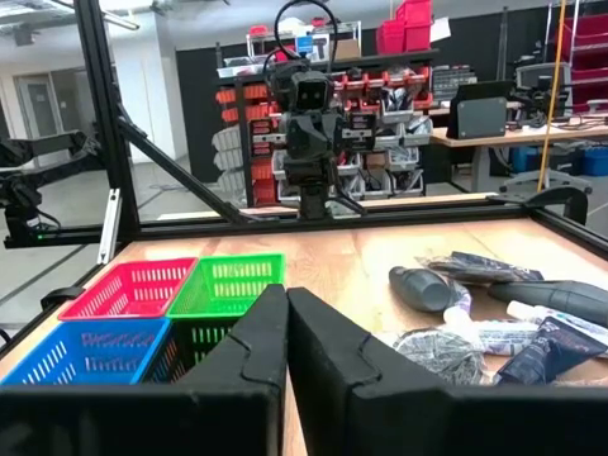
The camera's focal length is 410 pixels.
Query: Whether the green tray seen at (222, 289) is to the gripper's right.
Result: no
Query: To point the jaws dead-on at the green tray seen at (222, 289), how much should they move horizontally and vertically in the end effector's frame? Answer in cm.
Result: left: 3.9 centimetres, then down: 20.2 centimetres
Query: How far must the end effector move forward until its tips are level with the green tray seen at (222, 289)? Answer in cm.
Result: 36.9 centimetres
